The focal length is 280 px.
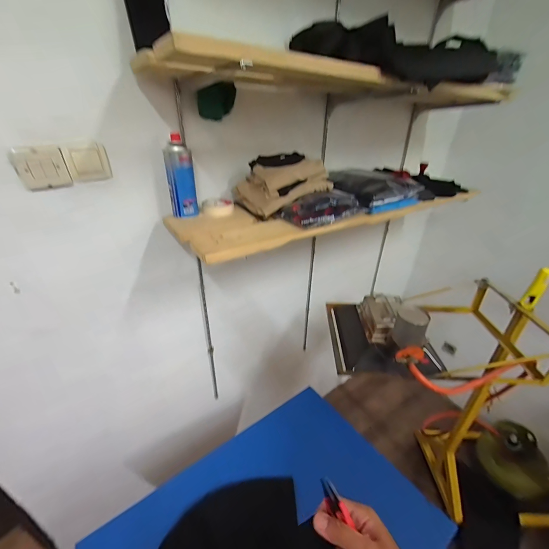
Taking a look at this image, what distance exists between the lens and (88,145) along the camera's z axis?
1.961 feet

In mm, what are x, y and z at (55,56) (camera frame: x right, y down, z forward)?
(-402, -400, 506)

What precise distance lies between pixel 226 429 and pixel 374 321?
0.90m

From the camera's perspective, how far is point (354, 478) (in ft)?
2.46

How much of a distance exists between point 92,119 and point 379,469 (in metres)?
1.09

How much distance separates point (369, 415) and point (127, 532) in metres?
1.40

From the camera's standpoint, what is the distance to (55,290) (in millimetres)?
692

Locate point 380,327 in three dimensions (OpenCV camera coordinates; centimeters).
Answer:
(33.2, 16.7, 86.3)

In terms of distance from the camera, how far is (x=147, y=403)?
111.2 cm

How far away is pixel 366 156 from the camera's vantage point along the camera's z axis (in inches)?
50.24

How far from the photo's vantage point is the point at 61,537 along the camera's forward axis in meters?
1.03

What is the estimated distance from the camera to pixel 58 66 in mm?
515

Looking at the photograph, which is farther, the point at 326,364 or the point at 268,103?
the point at 326,364

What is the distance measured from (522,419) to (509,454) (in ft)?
1.25

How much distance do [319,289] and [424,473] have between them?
121.0cm

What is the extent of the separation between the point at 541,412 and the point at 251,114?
1.88 meters

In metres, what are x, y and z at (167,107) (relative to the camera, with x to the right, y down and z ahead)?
(-0.254, -0.397, 0.656)

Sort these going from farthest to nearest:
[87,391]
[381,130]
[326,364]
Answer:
1. [326,364]
2. [381,130]
3. [87,391]

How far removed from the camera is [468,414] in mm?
1189

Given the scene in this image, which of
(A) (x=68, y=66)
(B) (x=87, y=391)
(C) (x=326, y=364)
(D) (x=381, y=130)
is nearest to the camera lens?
(A) (x=68, y=66)

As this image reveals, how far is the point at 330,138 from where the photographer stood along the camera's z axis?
128.4 centimetres

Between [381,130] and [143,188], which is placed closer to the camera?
[143,188]

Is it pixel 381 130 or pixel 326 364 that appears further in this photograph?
pixel 326 364
